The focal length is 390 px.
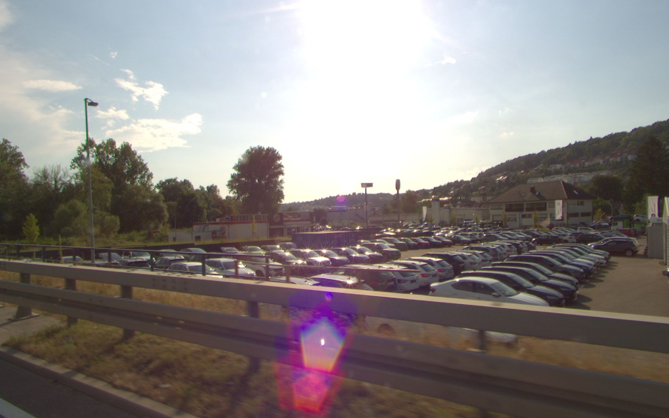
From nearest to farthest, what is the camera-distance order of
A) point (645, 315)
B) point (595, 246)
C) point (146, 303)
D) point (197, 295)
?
1. point (197, 295)
2. point (146, 303)
3. point (645, 315)
4. point (595, 246)

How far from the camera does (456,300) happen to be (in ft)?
52.4

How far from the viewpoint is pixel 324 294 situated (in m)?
14.8

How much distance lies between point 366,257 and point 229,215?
51.6 metres

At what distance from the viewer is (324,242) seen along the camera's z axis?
4163 cm

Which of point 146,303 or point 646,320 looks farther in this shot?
point 646,320

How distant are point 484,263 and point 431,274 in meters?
8.77

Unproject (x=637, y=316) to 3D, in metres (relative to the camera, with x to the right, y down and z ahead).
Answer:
(12.44, 4.25, 16.19)

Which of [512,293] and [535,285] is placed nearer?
[512,293]

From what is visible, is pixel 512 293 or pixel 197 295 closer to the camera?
pixel 197 295

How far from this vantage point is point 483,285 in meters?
15.5

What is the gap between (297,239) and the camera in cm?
4516

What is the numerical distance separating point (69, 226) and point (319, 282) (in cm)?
6340

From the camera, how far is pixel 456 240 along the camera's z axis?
61057 mm

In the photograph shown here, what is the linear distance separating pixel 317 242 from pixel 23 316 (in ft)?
119

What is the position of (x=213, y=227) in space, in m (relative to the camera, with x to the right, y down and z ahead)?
(-24.11, 3.55, 78.39)

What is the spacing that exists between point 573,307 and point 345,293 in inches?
416

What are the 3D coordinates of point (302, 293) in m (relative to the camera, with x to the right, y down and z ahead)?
(-1.18, 2.98, 14.35)

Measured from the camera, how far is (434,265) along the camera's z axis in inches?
930

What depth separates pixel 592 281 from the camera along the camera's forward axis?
82.8 feet

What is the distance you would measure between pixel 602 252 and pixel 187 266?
35031 millimetres

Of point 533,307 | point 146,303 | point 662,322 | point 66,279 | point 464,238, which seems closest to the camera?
point 66,279

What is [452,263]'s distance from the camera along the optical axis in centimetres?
2543
